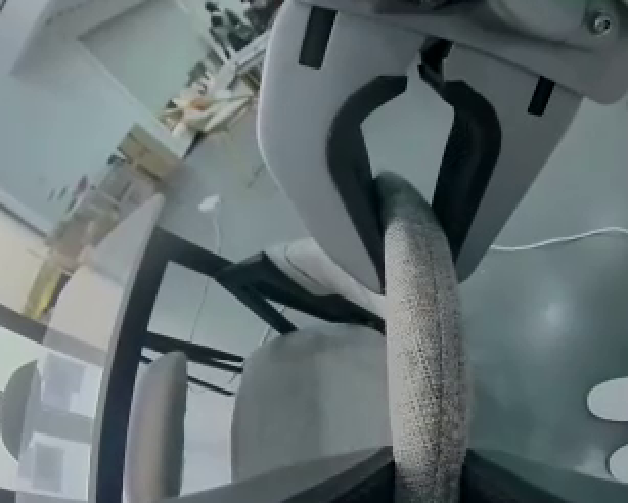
Input: Depth reading at the spot at pixel 526,223? Tell me briefly.
Output: It's roughly 0.889 m from the lens.
Input: Less than 0.3 m between the lens and the spot at pixel 160,262?
Output: No
Input: Depth to the spot at pixel 213,459, please. Tell me briefly.
Output: The depth is 1.243 m.
Input: How much further from the lens than the spot at pixel 506,234 is the spot at pixel 191,127? Tell me briefly.
Output: Roughly 4.447 m.
